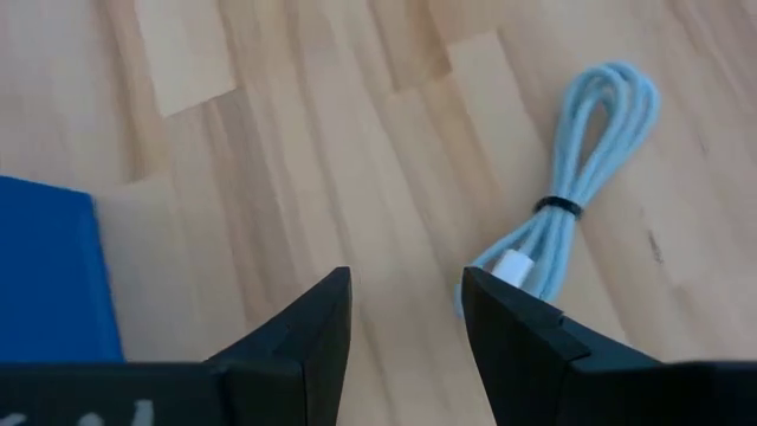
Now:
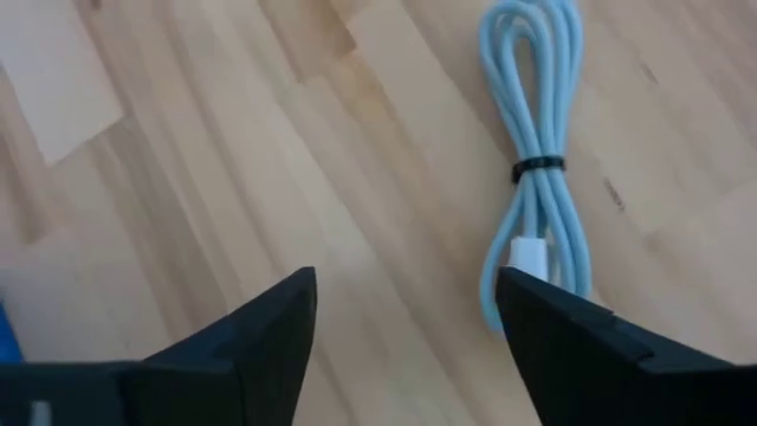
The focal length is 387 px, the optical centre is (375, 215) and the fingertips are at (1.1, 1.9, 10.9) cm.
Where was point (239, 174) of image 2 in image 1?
[327, 162]
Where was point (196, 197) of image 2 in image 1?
[286, 174]
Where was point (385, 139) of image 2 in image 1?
[461, 157]
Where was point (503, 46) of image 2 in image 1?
[582, 105]
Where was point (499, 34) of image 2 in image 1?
[585, 94]
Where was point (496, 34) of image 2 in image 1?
[583, 93]
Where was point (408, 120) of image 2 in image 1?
[485, 146]
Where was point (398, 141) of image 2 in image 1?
[472, 162]
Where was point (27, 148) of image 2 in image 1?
[145, 98]
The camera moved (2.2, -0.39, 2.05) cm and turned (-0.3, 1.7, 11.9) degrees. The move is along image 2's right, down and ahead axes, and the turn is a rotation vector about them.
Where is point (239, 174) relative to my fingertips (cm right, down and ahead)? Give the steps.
Match in image 1: (327, 162)
Lens distortion: small
Corrected for the turn = (327, 162) rotated by (0.3, -1.7, -11.9) degrees = (305, 172)
Disparity in x = 305 − 239 = 66 px
Pixels from centre = 305 − 375 = -70 px
Depth = (focal length × move right − pixels from centre × move ahead) ÷ disparity = (387 × 2.2 − (-70) × 2.05) ÷ 66 = (851.4 − (-143.5)) ÷ 66 = 994.9 ÷ 66 = 15.1 cm
Right of the camera = (x − centre x) × depth ÷ focal length = (239 − 375) × 15.1 ÷ 387 = -5.3 cm
Down from the camera = (y − centre y) × depth ÷ focal length = (174 − 215) × 15.1 ÷ 387 = -1.6 cm
Offset = (right, down, depth) − fingertips = (-5.3, -1.6, 15.1) − (1.1, 1.9, 10.9) = (-6.4, -3.5, 4.2) cm
If I closed now, would that point be between the fingertips? no
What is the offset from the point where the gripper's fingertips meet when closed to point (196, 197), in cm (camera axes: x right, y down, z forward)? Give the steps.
Match in image 1: (286, 174)
Lens distortion: small
Corrected for the turn = (286, 174) rotated by (0.3, -1.7, -11.9) degrees = (267, 192)
Disparity in x = 267 − 196 = 71 px
Pixels from centre = 267 − 375 = -108 px
Depth = (focal length × move right − pixels from centre × move ahead) ÷ disparity = (387 × 2.2 − (-108) × 2.05) ÷ 71 = (851.4 − (-221.4)) ÷ 71 = 1072.8 ÷ 71 = 15.1 cm
Right of the camera = (x − centre x) × depth ÷ focal length = (196 − 375) × 15.1 ÷ 387 = -7.0 cm
Down from the camera = (y − centre y) × depth ÷ focal length = (197 − 215) × 15.1 ÷ 387 = -0.7 cm
Offset = (right, down, depth) − fingertips = (-7.0, -0.7, 15.1) − (1.1, 1.9, 10.9) = (-8.1, -2.6, 4.2) cm
If I closed now, would that point be between the fingertips? no
